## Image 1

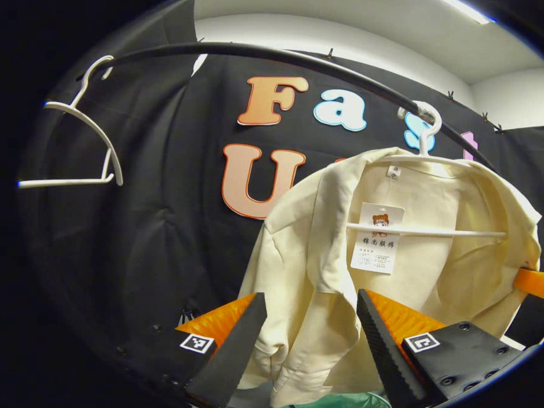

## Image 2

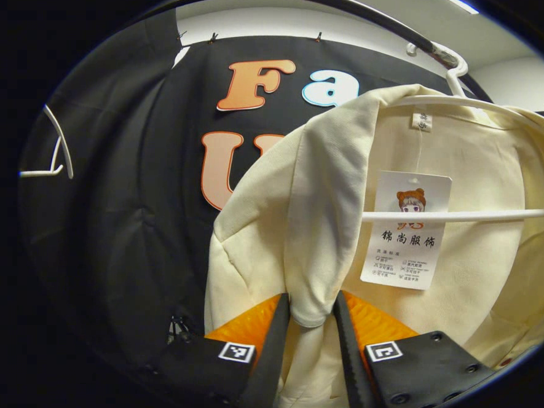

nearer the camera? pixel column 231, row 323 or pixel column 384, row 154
Pixel column 231, row 323.
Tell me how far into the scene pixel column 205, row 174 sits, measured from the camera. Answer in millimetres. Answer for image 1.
~857 mm.
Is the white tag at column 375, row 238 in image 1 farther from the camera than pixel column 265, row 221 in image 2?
Yep.
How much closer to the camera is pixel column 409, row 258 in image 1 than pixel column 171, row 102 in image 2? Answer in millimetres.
504 mm.
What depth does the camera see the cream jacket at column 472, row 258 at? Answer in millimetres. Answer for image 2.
~80 mm.
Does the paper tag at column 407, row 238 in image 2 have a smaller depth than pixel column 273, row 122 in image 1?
Yep.
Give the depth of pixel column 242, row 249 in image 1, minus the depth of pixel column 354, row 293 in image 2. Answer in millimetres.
723 mm.
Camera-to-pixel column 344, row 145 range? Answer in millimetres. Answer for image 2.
~107 mm.
